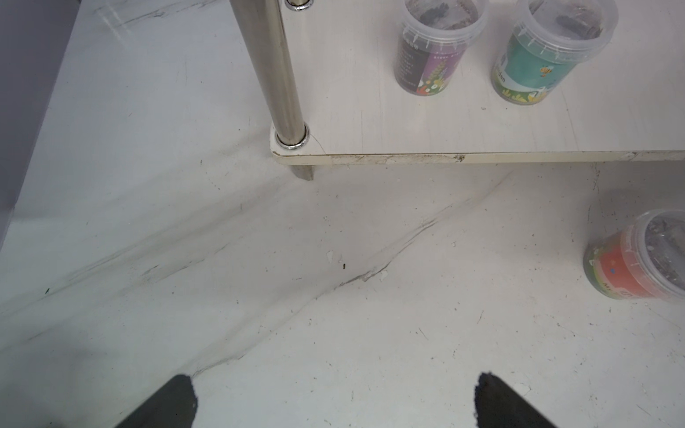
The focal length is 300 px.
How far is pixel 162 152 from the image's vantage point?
0.340m

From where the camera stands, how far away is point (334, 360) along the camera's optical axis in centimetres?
26.3

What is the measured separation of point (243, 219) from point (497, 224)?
26.2cm

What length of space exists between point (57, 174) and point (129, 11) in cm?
23.9

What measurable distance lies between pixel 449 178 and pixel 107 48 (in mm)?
464

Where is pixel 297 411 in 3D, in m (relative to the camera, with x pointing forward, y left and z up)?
(0.250, 0.039, -0.160)

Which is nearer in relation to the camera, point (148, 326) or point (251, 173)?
point (148, 326)

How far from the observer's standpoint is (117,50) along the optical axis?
0.394 m

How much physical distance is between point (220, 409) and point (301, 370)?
0.075 meters

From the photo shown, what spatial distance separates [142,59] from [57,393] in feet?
1.190

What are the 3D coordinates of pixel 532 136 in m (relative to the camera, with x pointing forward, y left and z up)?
(0.265, -0.166, 0.063)

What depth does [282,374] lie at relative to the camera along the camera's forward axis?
0.854 ft

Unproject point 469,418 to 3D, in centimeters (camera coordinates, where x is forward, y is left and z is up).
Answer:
(24.7, -10.7, -16.2)

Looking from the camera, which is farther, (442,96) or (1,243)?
(1,243)

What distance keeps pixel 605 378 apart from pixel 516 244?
126 millimetres

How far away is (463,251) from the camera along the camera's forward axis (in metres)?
0.296

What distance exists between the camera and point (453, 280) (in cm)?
28.6

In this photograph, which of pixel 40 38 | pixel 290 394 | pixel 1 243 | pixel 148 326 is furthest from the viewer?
pixel 40 38

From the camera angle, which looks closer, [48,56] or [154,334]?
[154,334]

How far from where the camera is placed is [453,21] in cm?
23.3

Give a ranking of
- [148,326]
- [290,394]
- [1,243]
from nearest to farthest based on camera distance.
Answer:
[290,394]
[148,326]
[1,243]

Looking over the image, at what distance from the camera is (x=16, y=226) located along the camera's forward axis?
0.313 m

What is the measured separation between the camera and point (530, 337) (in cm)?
26.8
